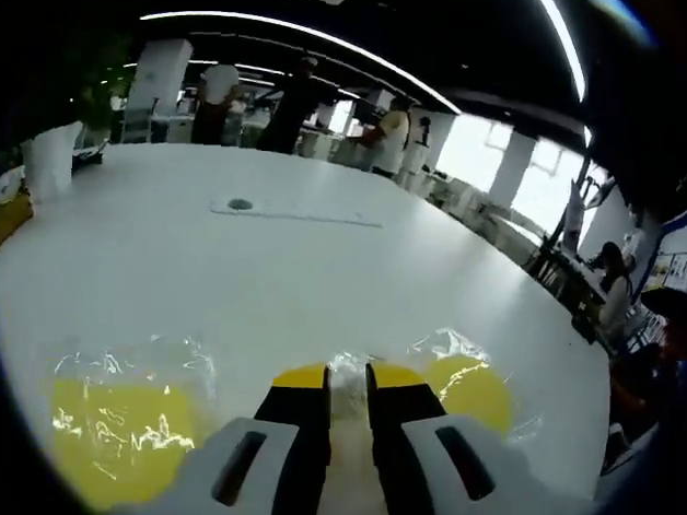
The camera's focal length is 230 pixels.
> Need the closer of the spot at [491, 141] and the spot at [279, 329] to the camera.
The spot at [279, 329].
> Ranking the spot at [395, 121] and the spot at [341, 348] by distance from the camera, which comes out farther?
The spot at [395, 121].
> Please identify which of the spot at [345, 264] and the spot at [481, 203] is nearest the camera.
The spot at [345, 264].
> what depth is the spot at [263, 270] at
22 cm.
> Distance from the spot at [279, 329] to the spot at [395, 121]?
218 cm.
